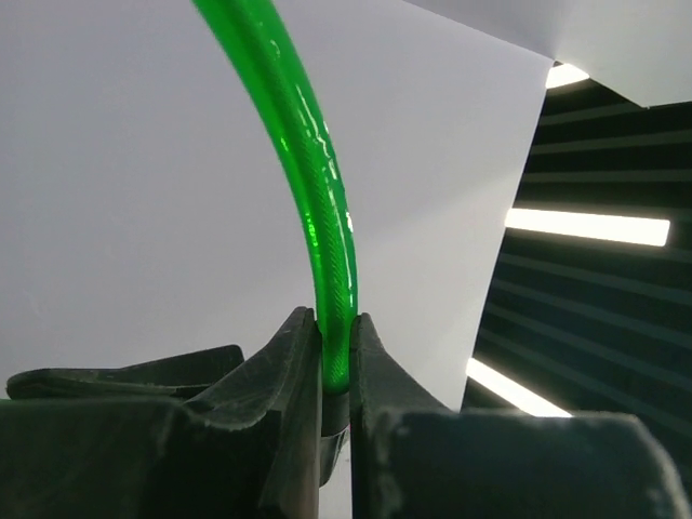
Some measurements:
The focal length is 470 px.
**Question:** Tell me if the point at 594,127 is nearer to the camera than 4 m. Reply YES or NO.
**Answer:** YES

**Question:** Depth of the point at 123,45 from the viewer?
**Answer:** The point at 123,45 appears at a camera distance of 0.640 m.

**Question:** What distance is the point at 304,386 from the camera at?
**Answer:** The distance from the camera to the point at 304,386 is 0.091 m.

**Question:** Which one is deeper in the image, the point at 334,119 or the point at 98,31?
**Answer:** In terms of distance to the camera, between the point at 98,31 and the point at 334,119 the larger belongs to the point at 334,119.

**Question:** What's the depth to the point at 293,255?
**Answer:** The camera is separated from the point at 293,255 by 0.768 m.

